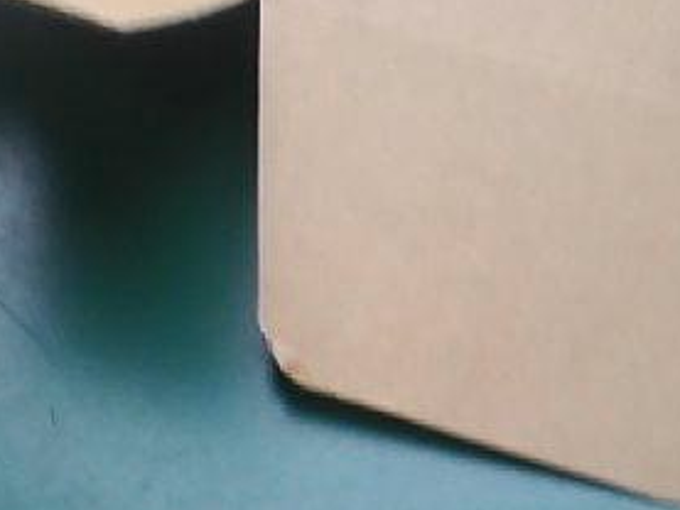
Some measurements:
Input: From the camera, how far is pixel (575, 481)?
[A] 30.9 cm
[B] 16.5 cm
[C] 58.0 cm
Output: A
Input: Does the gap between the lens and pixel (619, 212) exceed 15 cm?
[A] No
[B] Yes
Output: B
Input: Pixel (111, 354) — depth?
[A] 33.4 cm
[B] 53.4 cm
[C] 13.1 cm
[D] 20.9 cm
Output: A
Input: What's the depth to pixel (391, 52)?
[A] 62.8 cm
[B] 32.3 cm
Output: B
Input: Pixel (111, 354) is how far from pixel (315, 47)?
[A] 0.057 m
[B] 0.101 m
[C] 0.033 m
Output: B
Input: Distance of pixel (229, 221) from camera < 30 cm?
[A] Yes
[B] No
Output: B
